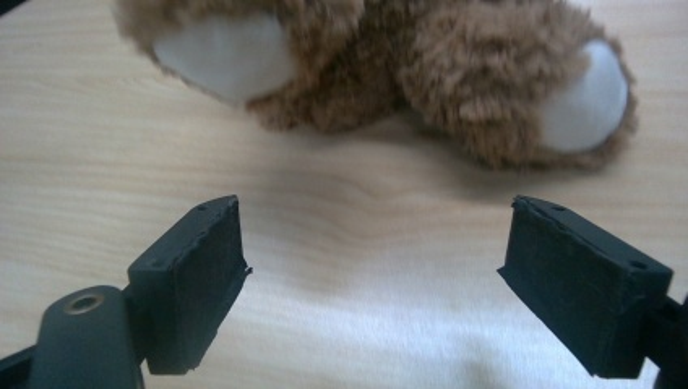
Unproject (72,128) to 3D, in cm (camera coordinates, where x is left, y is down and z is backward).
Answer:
(22.0, -5.3, -28.4)

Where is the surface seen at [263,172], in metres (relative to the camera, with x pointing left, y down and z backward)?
(0.048, -0.013, -0.213)

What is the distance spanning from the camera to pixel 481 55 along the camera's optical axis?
5.81 inches

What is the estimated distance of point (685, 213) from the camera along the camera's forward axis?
15.1 cm

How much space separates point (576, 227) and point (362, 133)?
0.509 ft

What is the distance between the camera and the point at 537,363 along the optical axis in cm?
12.5

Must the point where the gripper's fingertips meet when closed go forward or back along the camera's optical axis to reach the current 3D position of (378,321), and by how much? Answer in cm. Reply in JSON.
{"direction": "forward", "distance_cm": 3.3}

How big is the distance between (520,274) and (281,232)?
120mm

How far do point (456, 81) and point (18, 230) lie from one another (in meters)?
0.269

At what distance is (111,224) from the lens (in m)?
0.208

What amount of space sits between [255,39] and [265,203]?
0.091m

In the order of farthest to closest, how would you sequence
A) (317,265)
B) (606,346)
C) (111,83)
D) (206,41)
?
(111,83), (317,265), (206,41), (606,346)

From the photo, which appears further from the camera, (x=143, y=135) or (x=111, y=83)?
(x=111, y=83)

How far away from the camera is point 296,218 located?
186 mm

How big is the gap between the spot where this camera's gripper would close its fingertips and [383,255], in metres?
0.057

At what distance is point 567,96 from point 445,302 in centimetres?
9.8

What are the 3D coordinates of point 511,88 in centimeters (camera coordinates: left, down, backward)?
(-7.0, -4.4, -14.6)

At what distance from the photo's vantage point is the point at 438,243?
0.533ft

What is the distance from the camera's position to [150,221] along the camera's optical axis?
0.668ft

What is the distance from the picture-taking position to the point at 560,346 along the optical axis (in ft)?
0.418

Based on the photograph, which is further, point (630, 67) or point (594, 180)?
point (630, 67)

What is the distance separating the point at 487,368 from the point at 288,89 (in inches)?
5.49

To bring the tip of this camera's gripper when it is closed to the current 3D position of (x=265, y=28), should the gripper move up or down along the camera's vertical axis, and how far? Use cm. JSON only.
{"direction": "up", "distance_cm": 6.8}

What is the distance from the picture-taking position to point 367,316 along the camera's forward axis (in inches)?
5.79

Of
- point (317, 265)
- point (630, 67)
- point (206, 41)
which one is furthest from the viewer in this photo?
point (630, 67)

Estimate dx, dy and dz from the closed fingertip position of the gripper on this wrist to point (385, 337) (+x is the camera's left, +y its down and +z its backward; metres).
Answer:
(-0.008, 0.051, -0.028)
